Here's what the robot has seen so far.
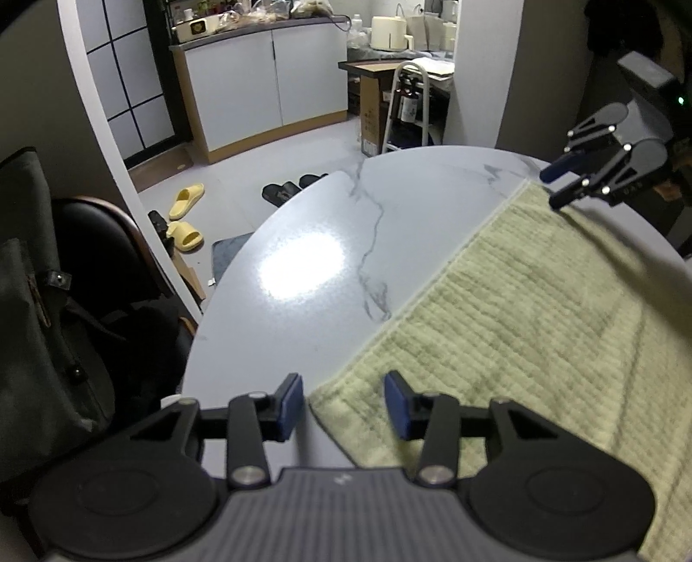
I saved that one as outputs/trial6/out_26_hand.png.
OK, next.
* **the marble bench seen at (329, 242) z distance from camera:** 9 inches
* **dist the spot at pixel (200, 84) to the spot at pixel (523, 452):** 70 inches
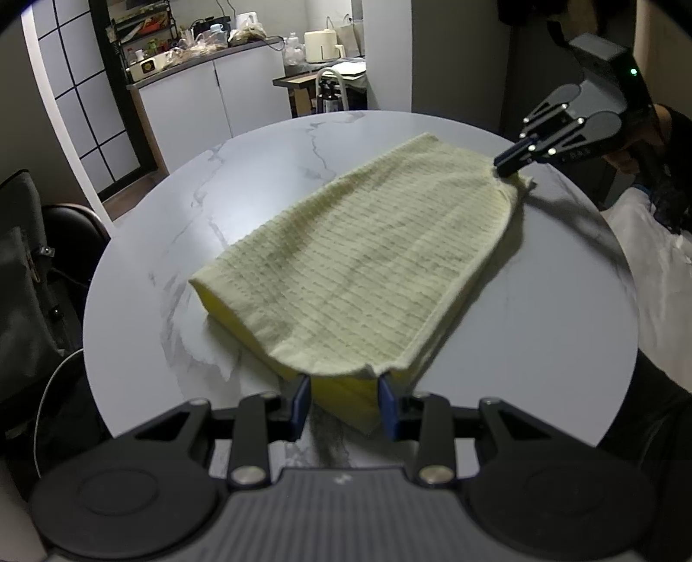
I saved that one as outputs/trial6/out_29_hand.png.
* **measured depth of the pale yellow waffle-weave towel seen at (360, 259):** 9 inches
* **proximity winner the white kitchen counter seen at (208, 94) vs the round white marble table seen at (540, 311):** the round white marble table
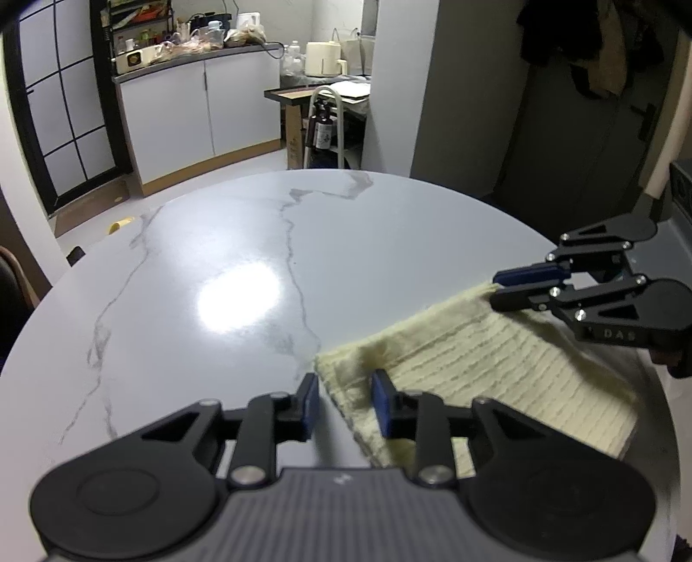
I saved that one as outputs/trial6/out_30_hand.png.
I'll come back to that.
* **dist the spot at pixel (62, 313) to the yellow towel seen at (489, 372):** 13 inches
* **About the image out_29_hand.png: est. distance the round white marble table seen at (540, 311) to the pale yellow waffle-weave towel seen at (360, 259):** 5 inches
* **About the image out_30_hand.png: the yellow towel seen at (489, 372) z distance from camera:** 7 inches
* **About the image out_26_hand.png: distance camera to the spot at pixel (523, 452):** 2 inches
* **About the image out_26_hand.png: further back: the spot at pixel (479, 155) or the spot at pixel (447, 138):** the spot at pixel (447, 138)
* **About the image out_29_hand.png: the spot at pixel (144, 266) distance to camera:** 10 inches
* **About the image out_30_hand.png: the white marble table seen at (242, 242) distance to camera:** 11 inches
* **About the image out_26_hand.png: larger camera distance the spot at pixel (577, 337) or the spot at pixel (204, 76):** the spot at pixel (204, 76)
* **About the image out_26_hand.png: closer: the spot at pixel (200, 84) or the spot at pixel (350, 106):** the spot at pixel (200, 84)
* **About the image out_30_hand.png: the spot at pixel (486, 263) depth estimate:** 11 inches
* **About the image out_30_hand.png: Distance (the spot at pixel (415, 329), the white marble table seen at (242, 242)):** 7 inches
